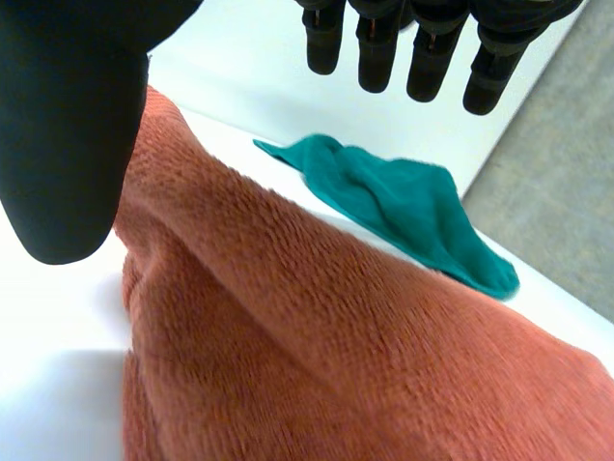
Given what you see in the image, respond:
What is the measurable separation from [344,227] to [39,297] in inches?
10.60

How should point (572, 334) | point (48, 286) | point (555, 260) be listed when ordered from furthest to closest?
point (555, 260)
point (572, 334)
point (48, 286)

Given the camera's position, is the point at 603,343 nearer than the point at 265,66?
Yes

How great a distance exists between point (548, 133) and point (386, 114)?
0.331 metres

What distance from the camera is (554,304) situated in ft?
1.655

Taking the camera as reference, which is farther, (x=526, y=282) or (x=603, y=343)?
(x=526, y=282)

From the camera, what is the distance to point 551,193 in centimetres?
70.2

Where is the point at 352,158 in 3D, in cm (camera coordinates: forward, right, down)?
(51.1, 6.2, -9.7)

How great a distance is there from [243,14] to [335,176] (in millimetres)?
272

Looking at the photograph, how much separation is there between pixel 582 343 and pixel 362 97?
466 millimetres

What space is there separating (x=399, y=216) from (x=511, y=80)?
51.5cm

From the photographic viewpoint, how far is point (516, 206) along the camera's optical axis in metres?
0.755

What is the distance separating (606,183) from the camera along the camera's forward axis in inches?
24.76

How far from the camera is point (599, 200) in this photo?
63.3 cm

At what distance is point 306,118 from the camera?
0.634 m

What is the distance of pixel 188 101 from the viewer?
1.847ft

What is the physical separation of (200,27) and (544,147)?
65.5 centimetres

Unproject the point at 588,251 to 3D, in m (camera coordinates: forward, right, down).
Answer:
(0.631, 0.469, 0.035)

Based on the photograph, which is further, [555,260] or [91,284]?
[555,260]

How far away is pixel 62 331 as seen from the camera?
0.163 m

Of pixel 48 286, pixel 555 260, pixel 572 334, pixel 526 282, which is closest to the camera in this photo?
pixel 48 286

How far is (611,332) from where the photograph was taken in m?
0.511

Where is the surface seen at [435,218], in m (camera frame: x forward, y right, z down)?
(0.416, 0.141, -0.013)
